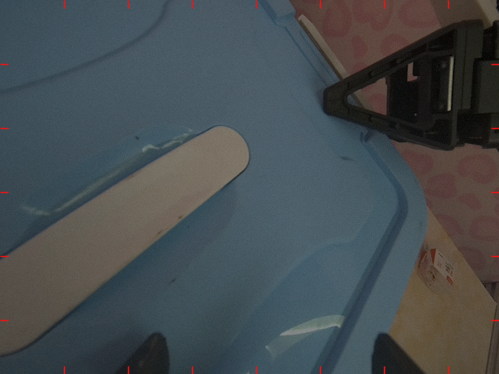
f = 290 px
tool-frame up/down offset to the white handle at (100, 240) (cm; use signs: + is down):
-2.8
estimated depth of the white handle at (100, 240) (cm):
9.9
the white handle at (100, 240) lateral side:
left
